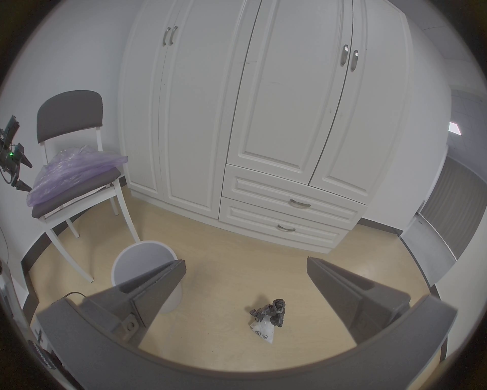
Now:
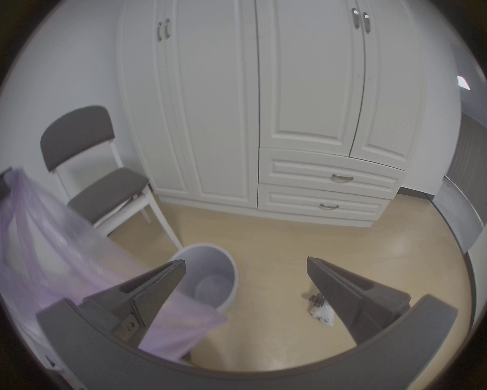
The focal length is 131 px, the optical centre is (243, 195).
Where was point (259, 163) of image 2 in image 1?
[224, 178]
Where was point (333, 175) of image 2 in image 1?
[291, 200]
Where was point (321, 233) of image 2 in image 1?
[276, 253]
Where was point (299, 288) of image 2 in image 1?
[243, 301]
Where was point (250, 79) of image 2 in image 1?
[228, 101]
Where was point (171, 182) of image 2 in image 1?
[143, 179]
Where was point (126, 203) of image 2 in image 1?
[98, 190]
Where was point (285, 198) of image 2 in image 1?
[244, 214]
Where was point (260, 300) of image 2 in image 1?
[204, 306]
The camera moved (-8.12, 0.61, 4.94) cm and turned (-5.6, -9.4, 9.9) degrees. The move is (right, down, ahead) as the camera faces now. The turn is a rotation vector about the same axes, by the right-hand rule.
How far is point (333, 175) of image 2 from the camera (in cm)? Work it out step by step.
Match in image 1: (291, 200)
Lens distortion: too large to triangulate
Depth by eye ~ 52.5 cm
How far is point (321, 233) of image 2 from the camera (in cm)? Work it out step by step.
Match in image 1: (276, 253)
Lens distortion: too large to triangulate
Depth by eye ~ 69.0 cm
